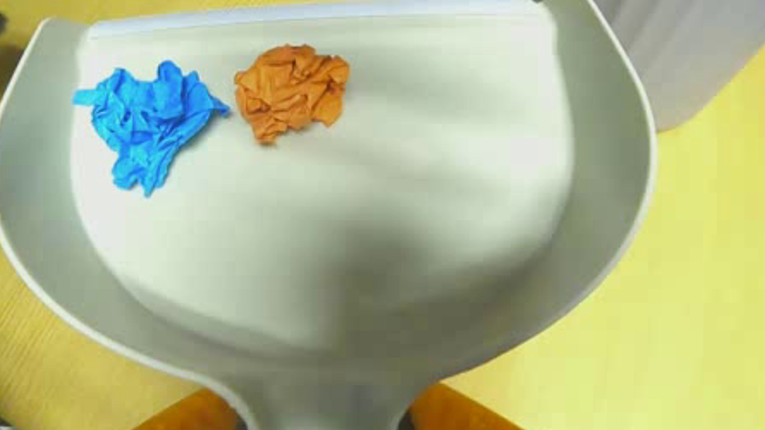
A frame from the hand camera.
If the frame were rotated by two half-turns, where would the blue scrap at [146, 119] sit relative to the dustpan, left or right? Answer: left
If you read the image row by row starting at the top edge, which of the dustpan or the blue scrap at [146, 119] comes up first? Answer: the blue scrap
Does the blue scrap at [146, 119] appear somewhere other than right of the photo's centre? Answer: yes
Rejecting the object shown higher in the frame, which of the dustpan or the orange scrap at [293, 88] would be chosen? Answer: the dustpan
